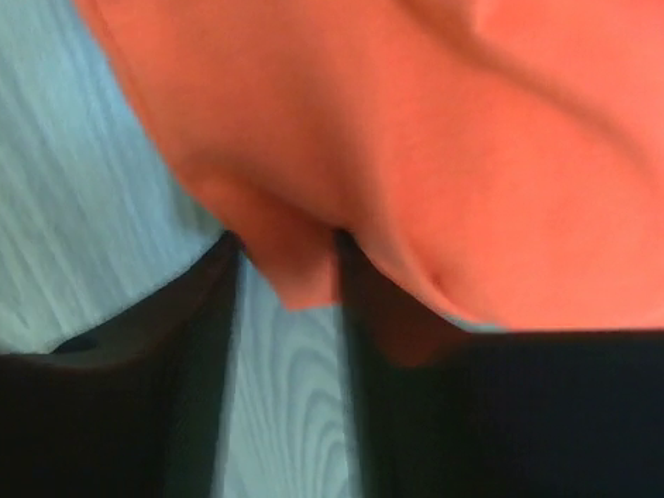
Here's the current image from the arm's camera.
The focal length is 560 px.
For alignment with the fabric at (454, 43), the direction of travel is right.
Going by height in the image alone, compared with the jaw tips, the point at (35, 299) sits lower.
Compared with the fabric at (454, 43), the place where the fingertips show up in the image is lower.
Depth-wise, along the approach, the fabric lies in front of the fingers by 0.013 m.
